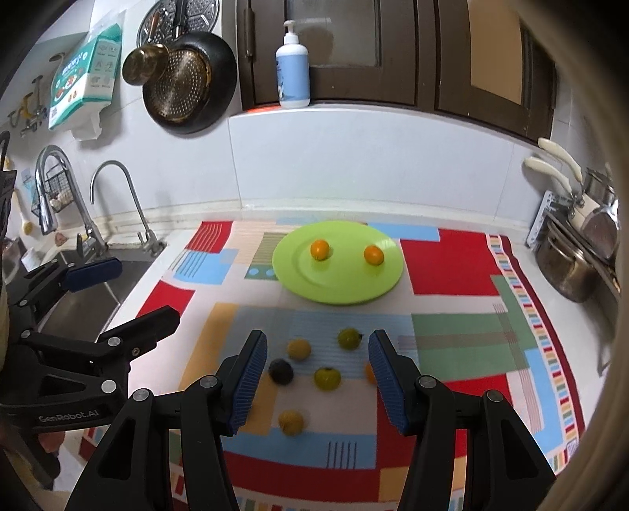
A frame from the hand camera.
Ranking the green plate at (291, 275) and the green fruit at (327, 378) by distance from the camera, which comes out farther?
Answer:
the green plate
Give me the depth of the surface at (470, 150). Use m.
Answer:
about 0.365 metres
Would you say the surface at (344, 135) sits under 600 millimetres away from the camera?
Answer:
yes
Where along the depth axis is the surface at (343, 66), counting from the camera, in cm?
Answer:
about 34.9 centimetres
